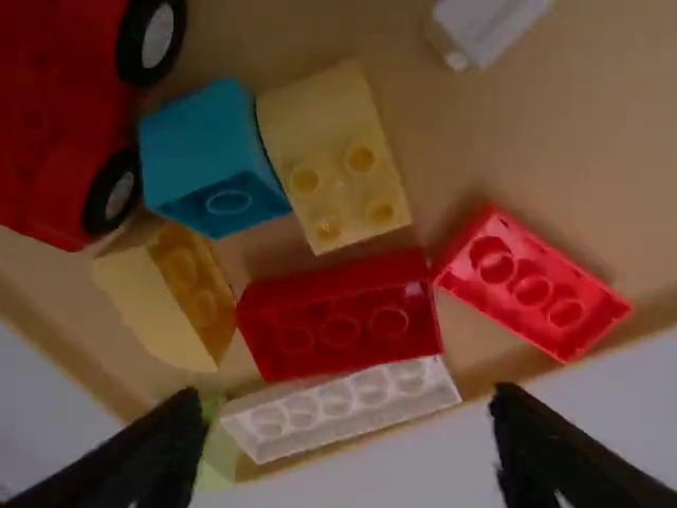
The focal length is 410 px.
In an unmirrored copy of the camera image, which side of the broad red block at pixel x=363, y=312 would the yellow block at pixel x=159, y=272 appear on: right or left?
left
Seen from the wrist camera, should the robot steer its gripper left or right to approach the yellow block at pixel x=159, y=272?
left
